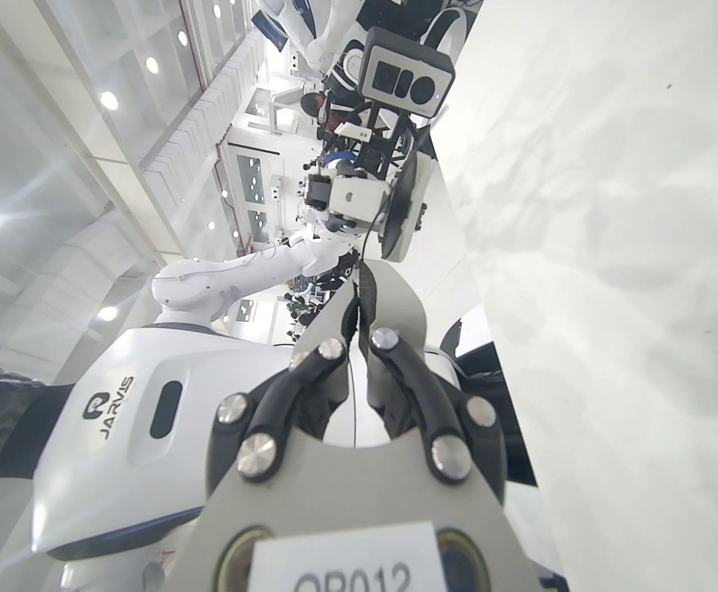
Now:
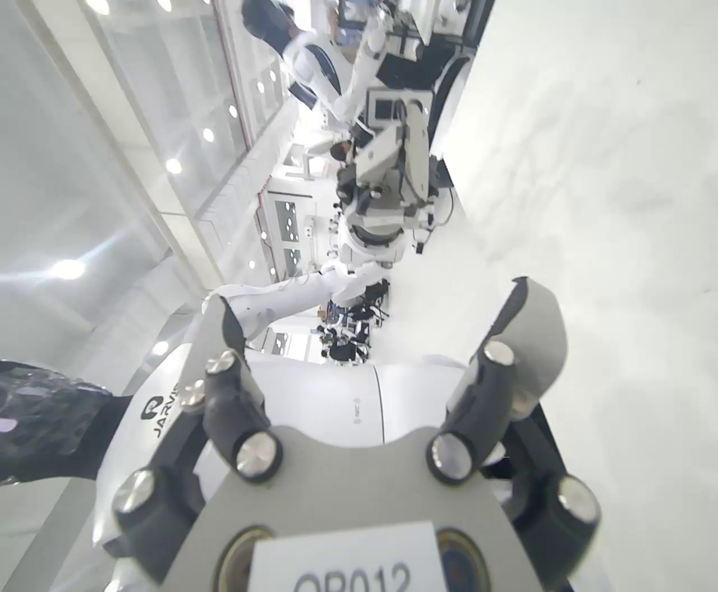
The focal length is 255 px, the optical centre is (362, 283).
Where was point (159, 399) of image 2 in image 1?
[105, 396]
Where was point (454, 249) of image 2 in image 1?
[425, 224]
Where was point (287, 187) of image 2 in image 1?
[251, 140]
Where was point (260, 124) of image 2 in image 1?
[217, 59]
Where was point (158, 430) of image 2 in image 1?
[105, 431]
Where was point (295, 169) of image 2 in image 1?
[259, 119]
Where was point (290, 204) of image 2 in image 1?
[255, 160]
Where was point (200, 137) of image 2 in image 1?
[142, 67]
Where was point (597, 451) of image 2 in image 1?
[565, 462]
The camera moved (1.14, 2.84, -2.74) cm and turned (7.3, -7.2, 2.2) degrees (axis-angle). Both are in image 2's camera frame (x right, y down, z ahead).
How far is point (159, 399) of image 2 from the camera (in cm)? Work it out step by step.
Match in image 1: (105, 396)
Lens distortion: too large to triangulate
Depth ≈ 36.7 cm
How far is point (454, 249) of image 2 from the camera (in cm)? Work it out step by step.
Match in image 1: (425, 224)
Lens distortion: small
Corrected for the turn = (425, 224) rotated by (-7.3, 7.2, -2.2) degrees = (457, 253)
Parallax in y = 253 - 249 = 4 px, too small to triangulate
Depth ≈ 205.3 cm
